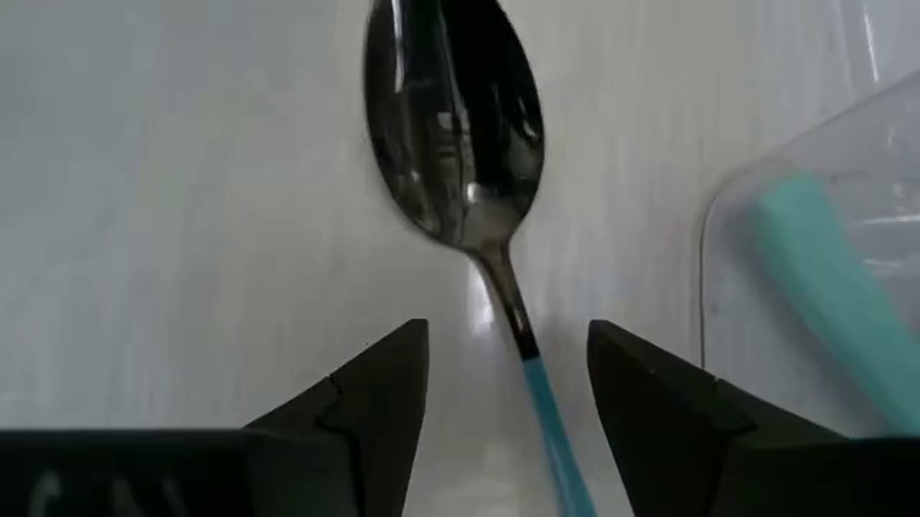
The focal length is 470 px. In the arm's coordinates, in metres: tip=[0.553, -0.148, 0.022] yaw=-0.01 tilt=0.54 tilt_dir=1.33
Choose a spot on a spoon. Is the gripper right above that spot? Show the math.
Spoon: pixel (459, 128)
Spot straight below the gripper: (497, 340)
Error right in the picture ≈ -0.012 m
Error up in the picture ≈ 0.054 m
Picture right, in the arm's axes = (cos(yaw), sin(yaw)) = (cos(-0.01), sin(-0.01)) = (1.000, -0.010)
Picture up, in the arm's axes = (-sin(yaw), cos(yaw)) = (0.010, 1.000)
Move = error right × picture right + error up × picture up = -0.012 × (1.000, -0.010) + 0.054 × (0.010, 1.000) = (-0.011, 0.054) m
New position = tip + move = (0.553, -0.148) + (-0.011, 0.054) = (0.542, -0.094) m
Length of the move = √((-0.011)² + 0.054²) = 0.055 m
Lined up (within 0.02 m)? 0.055 ≥ 0.02, so no
